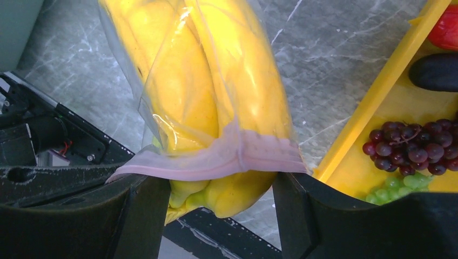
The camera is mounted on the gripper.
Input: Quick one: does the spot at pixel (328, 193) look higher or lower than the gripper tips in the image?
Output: In the image, the spot at pixel (328, 193) appears lower than the gripper tips.
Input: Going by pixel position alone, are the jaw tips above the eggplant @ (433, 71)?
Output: No.
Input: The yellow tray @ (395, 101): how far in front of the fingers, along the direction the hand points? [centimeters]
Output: Roughly 17.7 cm.
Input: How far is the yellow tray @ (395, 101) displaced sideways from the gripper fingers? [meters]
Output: From here, 0.250 m to the right.
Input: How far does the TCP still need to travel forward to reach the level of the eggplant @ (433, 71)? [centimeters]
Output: Estimated 17.1 cm.
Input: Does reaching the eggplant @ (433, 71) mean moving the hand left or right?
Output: Right for the eggplant @ (433, 71).
